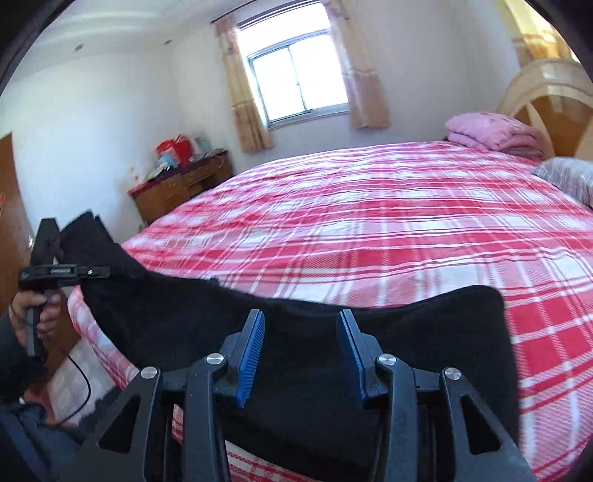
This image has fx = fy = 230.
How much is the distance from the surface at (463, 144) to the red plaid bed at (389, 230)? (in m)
1.127
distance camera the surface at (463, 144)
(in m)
0.912
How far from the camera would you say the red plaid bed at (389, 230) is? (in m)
0.342
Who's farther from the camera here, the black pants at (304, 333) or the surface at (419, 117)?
surface at (419, 117)
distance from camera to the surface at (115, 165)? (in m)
1.690
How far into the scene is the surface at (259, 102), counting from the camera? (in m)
2.121
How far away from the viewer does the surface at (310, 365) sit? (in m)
0.161
